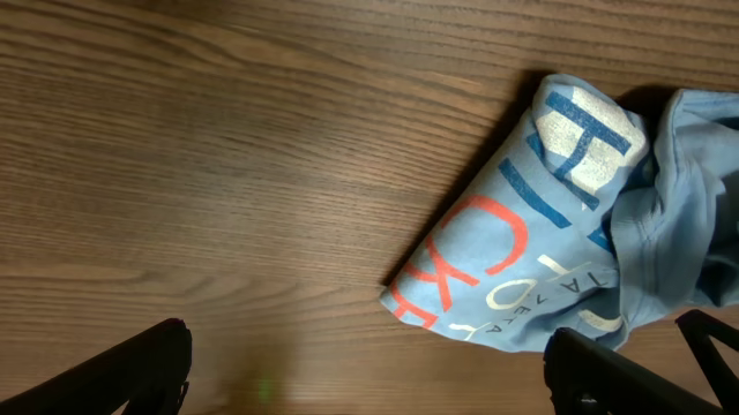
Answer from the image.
**Please say if the shirt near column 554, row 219 is on the left or right of the tool.**
Right

**What's the along-axis gap between the gripper tips and the shirt?**
112 millimetres

